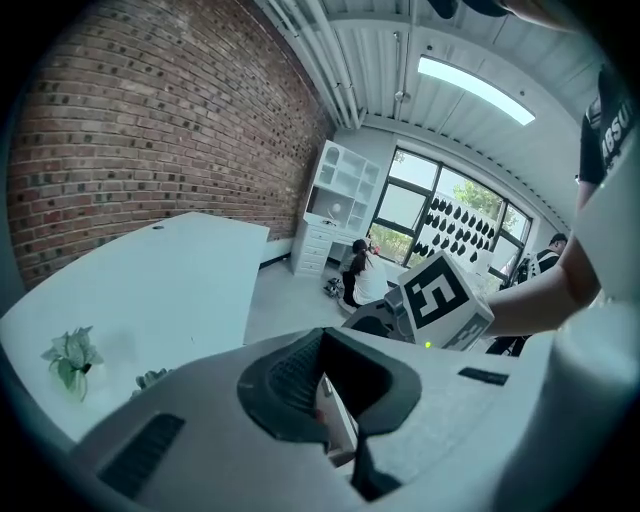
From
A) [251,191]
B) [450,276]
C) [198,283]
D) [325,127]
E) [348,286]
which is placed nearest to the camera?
[450,276]

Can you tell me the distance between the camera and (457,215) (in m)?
2.333

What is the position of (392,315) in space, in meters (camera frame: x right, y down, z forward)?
(0.090, 0.077, 0.173)

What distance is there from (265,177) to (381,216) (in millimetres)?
2250

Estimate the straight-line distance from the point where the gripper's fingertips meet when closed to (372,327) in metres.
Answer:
0.121

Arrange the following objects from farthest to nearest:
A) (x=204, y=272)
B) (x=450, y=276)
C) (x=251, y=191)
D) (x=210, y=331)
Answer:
(x=251, y=191), (x=204, y=272), (x=210, y=331), (x=450, y=276)

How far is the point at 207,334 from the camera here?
0.219 metres

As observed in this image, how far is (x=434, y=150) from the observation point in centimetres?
201.9

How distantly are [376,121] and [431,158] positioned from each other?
1278 millimetres

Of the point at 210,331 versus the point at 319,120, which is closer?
the point at 210,331

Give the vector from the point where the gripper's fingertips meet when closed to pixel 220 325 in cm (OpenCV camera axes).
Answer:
(-20.6, 8.7, 13.9)

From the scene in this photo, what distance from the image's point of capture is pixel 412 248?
8.855 feet

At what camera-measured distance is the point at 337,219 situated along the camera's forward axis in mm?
2476

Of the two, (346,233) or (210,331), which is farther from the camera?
(346,233)

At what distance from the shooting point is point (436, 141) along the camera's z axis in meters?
1.882

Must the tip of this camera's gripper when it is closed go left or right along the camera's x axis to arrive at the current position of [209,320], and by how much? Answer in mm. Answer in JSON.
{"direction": "left", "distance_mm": 231}

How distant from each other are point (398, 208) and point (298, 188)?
6.326 feet

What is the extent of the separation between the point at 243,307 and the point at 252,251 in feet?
1.193

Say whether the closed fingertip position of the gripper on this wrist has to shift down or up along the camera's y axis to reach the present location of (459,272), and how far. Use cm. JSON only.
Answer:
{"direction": "up", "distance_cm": 3.8}

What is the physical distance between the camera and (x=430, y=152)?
2113 millimetres

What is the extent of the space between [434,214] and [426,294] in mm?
3256

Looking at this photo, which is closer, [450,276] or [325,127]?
[450,276]

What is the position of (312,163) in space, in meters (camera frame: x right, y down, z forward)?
(-0.139, -1.458, 2.216)

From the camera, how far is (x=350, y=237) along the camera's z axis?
211.4 cm

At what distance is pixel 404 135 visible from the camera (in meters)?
2.121

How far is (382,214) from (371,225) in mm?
309

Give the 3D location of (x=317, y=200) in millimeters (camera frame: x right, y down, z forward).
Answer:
(-69, -1001, 2725)
